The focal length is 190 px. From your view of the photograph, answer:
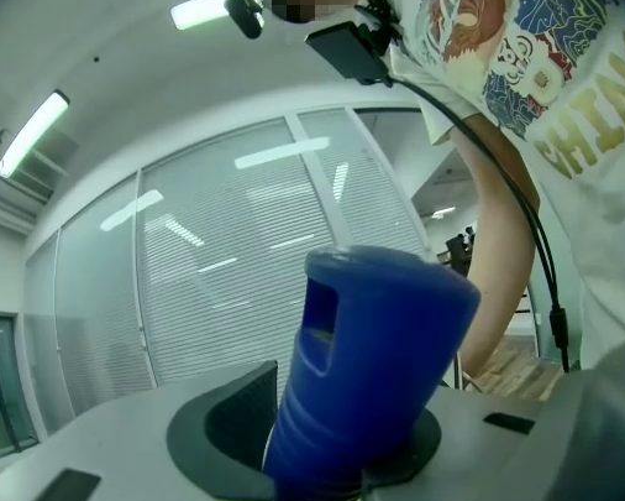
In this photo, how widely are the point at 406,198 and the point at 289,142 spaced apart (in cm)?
85.2

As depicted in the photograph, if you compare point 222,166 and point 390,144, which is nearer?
point 222,166

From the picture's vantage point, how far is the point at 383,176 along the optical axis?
1.157 meters

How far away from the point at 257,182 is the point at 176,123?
1130mm

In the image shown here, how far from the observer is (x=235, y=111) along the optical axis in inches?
51.09

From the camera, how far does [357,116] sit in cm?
131.9

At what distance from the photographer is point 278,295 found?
898 mm

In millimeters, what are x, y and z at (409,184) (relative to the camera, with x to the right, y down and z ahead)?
(1681, -1165, 3039)

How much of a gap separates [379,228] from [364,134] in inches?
29.92

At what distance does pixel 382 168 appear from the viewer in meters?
1.172

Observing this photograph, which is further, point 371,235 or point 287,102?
point 287,102

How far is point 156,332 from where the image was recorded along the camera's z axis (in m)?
0.787

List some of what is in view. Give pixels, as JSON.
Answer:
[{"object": "handle", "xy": [362, 375]}]

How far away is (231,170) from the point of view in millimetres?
1127

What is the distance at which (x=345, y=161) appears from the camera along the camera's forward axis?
117.6 centimetres

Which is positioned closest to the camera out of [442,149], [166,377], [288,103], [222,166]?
[166,377]

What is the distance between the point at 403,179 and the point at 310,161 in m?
2.629

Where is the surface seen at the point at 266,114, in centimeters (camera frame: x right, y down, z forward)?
(-34.3, -107.1, 128.7)
